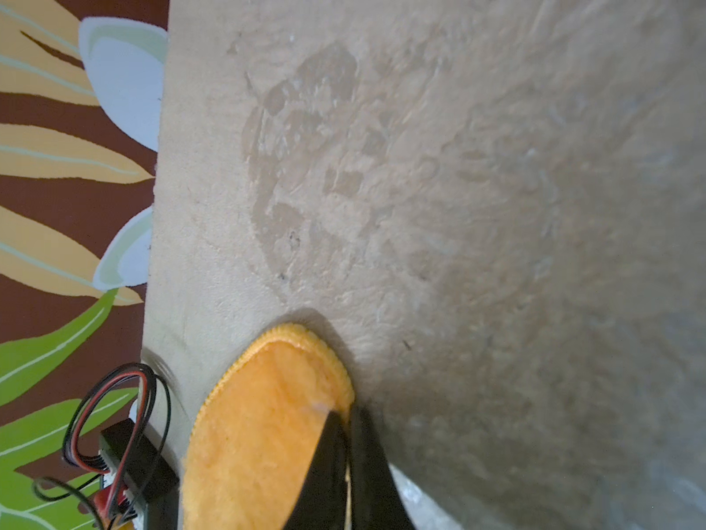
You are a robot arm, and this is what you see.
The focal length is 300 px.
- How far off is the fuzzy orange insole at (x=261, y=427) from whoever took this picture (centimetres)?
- 11.1 centimetres
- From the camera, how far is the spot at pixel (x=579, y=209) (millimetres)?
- 63 millimetres
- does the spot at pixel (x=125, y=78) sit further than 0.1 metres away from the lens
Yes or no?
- yes
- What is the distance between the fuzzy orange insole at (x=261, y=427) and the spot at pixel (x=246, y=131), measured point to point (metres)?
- 0.106 metres
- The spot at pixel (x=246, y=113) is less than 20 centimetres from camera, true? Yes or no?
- yes
